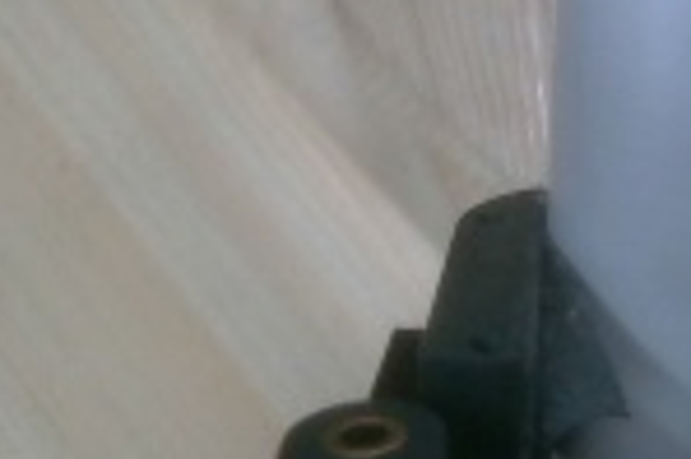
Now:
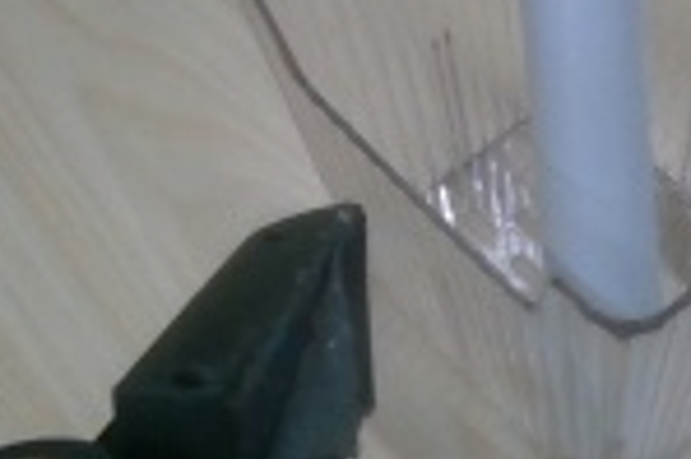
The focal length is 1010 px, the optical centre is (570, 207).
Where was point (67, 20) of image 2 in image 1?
out of view
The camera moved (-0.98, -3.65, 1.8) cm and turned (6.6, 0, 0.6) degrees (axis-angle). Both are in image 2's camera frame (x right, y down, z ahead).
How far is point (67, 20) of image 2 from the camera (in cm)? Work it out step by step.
Match in image 1: out of view, so can't triangulate
Estimated depth: about 30.3 cm
